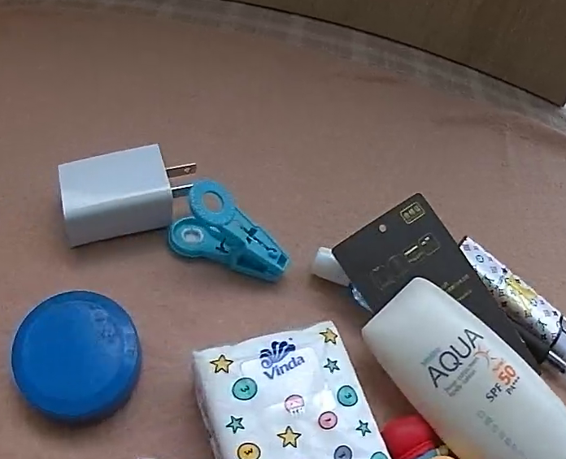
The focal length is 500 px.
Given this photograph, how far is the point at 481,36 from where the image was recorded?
0.362m

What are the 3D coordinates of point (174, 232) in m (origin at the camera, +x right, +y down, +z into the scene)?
(-0.047, 0.000, 0.216)

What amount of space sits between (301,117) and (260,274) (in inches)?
4.54

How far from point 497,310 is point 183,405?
0.450 ft

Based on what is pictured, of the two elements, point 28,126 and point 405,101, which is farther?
point 405,101

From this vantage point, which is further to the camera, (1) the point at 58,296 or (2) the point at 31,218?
(2) the point at 31,218

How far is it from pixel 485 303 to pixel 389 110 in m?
0.151

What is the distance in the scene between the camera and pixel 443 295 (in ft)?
0.626

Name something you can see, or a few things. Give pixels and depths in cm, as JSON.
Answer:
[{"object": "blue round lid", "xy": [76, 355], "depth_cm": 16.4}, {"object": "blue clip", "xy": [228, 237], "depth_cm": 20.0}, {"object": "white charger", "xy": [114, 194], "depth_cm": 19.9}, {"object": "white sunscreen tube", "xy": [504, 405], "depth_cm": 16.4}, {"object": "tissue pack", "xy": [295, 441], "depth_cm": 14.6}]

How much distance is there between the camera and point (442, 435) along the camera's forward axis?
17.1cm

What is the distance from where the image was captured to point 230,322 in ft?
0.651

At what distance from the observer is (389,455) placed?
152mm

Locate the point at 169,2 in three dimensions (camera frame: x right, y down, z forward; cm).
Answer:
(-8.7, -17.7, 35.1)

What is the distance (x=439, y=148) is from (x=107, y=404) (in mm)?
237

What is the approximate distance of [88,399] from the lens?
156 millimetres

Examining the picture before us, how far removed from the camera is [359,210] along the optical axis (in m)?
0.250

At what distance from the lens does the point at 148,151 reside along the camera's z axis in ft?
0.711

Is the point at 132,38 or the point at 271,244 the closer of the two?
the point at 271,244
